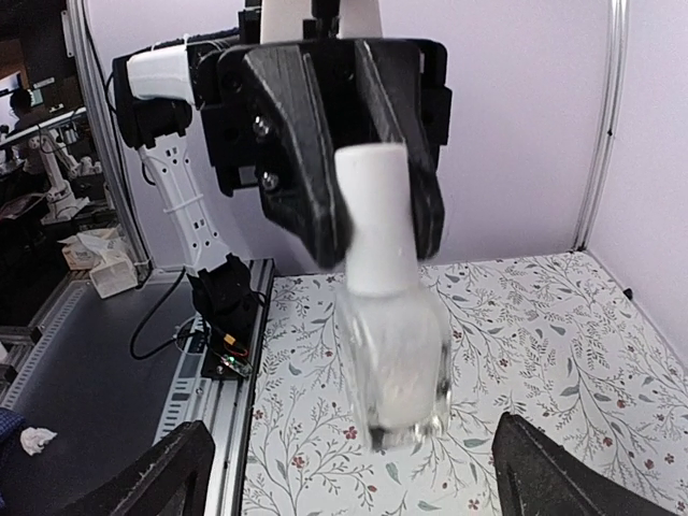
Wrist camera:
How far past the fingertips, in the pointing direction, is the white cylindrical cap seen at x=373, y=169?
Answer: Approximately 1.0 centimeters.
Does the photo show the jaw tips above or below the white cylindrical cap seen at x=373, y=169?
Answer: Below.
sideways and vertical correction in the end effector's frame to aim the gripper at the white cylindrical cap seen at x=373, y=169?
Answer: Right: 0.4 centimeters and up: 7.2 centimeters.
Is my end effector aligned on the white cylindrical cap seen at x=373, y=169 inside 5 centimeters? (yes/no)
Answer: No.
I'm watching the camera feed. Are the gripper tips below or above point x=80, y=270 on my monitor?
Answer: Below.
